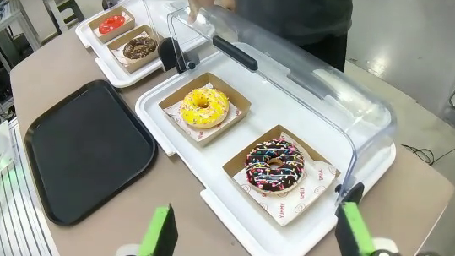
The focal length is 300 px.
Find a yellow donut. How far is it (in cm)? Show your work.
Pixel: (205, 106)
Endpoints: (181, 108), (228, 108)
Size in the image = 228 − 181 = 47 px
Physical size ≈ 9.1 cm
Depth = focal length × physical size / size in the image = 300 × 9.1 / 47 = 58.1 cm
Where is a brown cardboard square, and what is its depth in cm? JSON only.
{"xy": [235, 97], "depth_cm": 59.1}
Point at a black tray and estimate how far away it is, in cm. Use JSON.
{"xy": [89, 146], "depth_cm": 58.6}
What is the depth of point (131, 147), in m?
0.571
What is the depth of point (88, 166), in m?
0.552
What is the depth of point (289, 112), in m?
0.586
